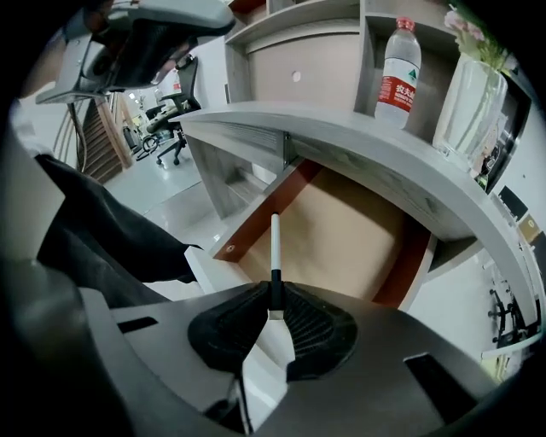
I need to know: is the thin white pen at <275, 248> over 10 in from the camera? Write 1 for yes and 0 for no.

0

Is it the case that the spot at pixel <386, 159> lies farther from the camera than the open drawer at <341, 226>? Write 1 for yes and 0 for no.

0

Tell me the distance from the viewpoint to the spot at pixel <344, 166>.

I'd estimate 11.7 cm.

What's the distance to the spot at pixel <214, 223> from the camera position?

Approximately 92.5 cm.

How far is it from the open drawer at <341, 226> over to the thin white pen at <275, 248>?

About 9.9 cm apart.

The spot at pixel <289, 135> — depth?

13.3 cm from the camera.

